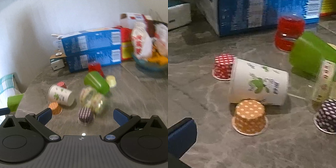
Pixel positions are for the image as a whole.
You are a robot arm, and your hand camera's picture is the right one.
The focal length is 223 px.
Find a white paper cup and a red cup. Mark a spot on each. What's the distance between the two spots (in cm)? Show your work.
White paper cup: at (259, 83), depth ≈ 29.5 cm
Red cup: at (289, 33), depth ≈ 44.9 cm
Offset in the image plane ≈ 10.5 cm
Depth offset = 44.9 - 29.5 = 15.4 cm
Distance = √(offset in the image plane² + depth offset²) = √(10.5² + 15.4²) = 18.6 cm
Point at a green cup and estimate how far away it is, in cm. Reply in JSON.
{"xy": [312, 56], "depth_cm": 36.8}
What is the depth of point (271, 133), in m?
0.285
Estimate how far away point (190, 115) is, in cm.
30.0
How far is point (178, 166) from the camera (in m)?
0.068
